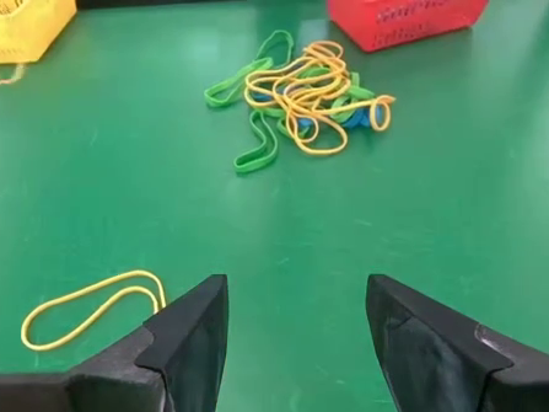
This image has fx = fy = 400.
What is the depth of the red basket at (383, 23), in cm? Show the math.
Real span: about 13.2 cm
Opposite edges: (338, 25), (471, 25)
Span in pixels = 471 - 338 = 133 px
Depth = focal length * real span / span in pixels = 400 * 13.2 / 133 = 39.7 cm
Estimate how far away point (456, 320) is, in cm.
7.6
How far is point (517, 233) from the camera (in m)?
0.246
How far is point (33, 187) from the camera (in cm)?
31.3
